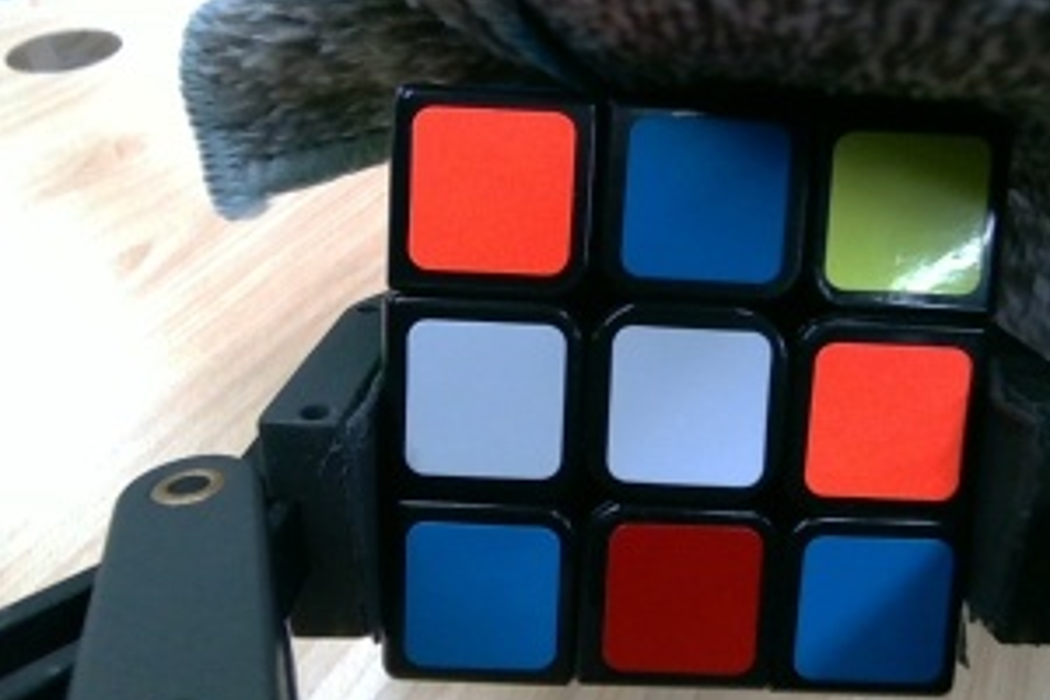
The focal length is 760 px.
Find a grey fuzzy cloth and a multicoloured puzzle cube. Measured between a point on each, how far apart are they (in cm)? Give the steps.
Grey fuzzy cloth: at (985, 12), depth ≈ 6.9 cm
Multicoloured puzzle cube: at (684, 323), depth ≈ 7.9 cm
Offset in the image plane ≈ 3.8 cm
Depth offset = 7.9 - 6.9 = 1.0 cm
Distance = √(offset in the image plane² + depth offset²) = √(3.8² + 1.0²) = 3.9 cm
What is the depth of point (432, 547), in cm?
8.2
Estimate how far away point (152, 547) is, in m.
0.062
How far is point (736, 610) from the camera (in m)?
0.081
